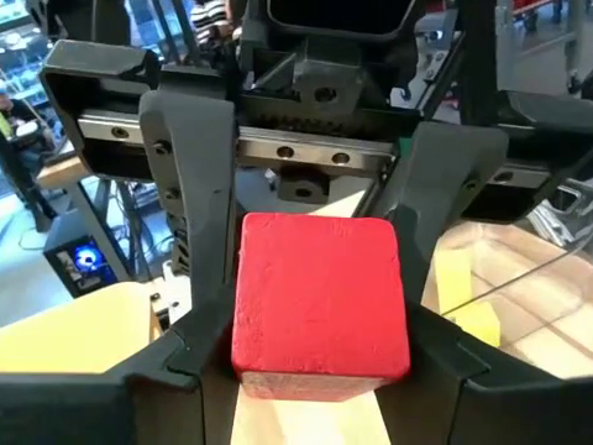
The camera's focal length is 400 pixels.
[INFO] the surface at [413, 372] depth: 0.073 m
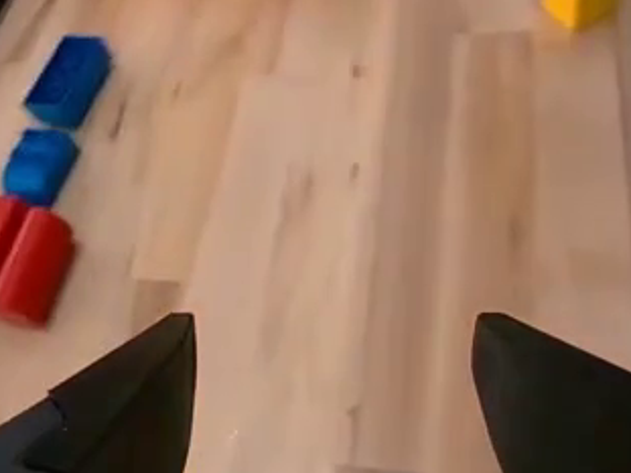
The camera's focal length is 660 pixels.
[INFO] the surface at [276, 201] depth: 0.369 m
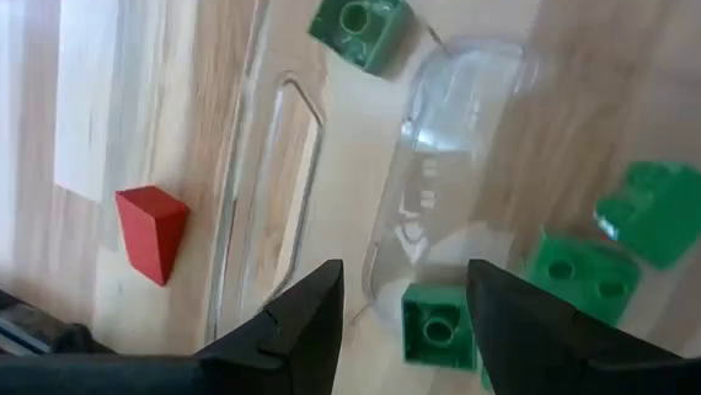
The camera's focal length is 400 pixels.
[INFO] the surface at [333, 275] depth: 0.093 m
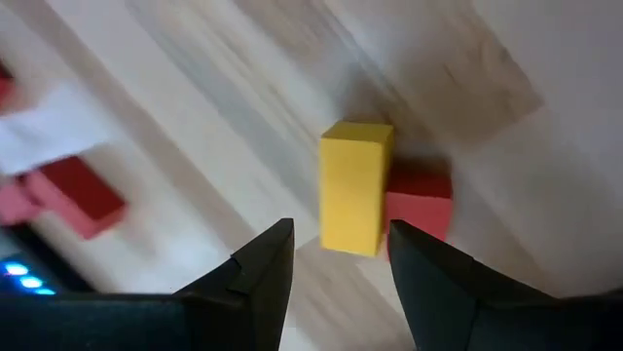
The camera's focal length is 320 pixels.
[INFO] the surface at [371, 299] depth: 0.213 m
